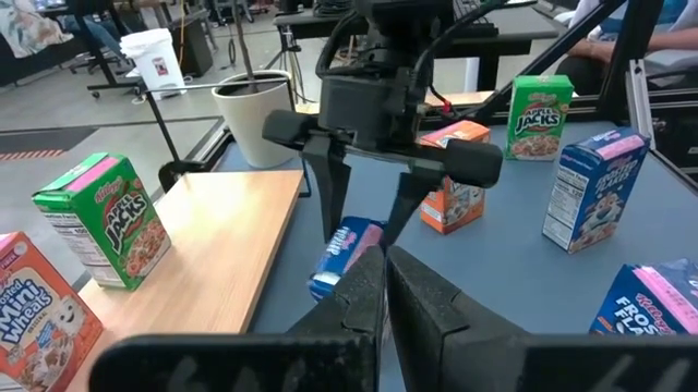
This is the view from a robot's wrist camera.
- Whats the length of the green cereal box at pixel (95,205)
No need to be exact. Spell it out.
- twelve centimetres
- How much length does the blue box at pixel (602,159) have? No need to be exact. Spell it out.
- fourteen centimetres
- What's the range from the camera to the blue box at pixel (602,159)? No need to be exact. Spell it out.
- thirty-three centimetres
